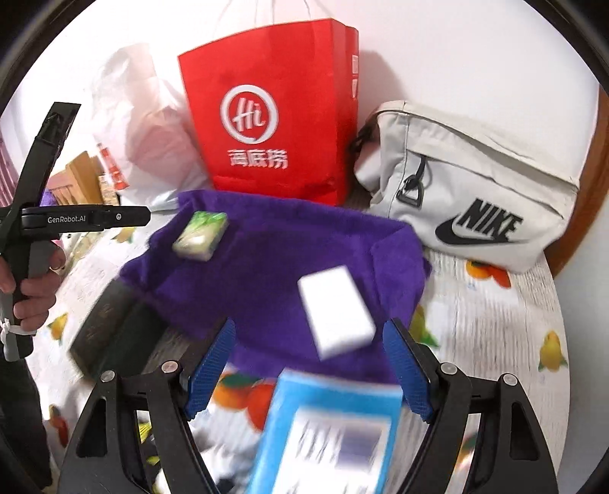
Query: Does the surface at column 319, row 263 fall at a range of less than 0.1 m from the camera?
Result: no
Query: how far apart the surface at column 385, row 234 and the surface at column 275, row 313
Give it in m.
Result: 0.161
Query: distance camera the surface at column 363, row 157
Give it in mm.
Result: 295
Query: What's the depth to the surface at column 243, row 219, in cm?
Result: 33.6
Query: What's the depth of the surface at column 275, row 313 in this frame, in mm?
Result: 240
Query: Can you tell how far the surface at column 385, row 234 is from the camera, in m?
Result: 0.278
